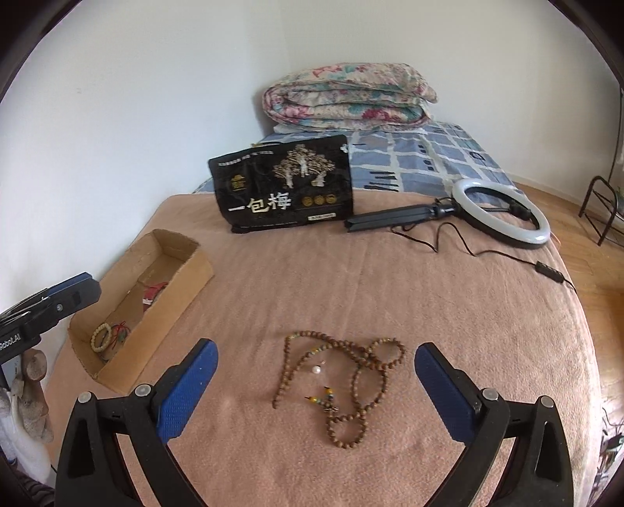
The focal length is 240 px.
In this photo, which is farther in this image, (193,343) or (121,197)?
(121,197)

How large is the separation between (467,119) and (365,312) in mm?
1492

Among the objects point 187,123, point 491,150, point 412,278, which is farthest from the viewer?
point 491,150

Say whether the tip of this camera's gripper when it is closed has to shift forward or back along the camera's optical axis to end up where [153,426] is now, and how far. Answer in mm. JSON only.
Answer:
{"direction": "back", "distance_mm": 80}

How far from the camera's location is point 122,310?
324 millimetres

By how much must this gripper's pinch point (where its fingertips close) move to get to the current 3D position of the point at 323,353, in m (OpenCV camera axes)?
(0.010, 0.055, 0.126)

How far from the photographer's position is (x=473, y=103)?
0.923 meters

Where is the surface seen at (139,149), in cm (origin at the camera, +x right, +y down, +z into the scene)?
(-45.9, -32.0, 44.6)

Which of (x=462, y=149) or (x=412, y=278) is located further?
(x=462, y=149)

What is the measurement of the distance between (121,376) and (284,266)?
0.953ft

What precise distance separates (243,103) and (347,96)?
1.443ft

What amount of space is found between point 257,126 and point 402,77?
0.677 m

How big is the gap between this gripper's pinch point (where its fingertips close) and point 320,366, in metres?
0.134

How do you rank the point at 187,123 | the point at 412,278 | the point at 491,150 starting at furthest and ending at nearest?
the point at 491,150 → the point at 187,123 → the point at 412,278

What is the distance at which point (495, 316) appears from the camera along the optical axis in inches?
9.76

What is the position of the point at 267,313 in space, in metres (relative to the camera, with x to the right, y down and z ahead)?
(-0.060, 0.054, 0.302)

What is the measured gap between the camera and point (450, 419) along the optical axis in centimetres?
6.7

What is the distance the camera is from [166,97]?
0.460 metres

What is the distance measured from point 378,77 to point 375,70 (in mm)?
39

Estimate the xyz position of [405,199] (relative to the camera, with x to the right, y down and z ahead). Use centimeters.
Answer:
(18.3, -14.3, 44.2)

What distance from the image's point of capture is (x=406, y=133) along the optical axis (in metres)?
0.846

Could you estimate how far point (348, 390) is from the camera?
0.728 feet

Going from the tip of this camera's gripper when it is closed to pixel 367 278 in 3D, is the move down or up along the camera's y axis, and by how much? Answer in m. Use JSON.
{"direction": "up", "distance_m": 0.026}

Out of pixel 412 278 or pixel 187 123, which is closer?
pixel 412 278

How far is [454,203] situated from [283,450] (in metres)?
0.478

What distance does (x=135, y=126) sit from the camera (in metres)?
0.405

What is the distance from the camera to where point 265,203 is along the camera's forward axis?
398 millimetres
